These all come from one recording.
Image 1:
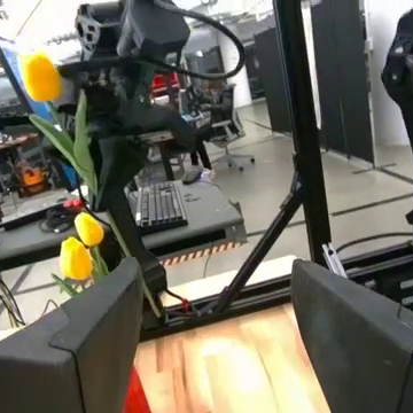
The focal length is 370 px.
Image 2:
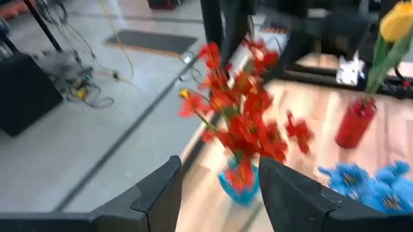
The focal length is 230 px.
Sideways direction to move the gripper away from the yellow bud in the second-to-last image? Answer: right
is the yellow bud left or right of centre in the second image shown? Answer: right
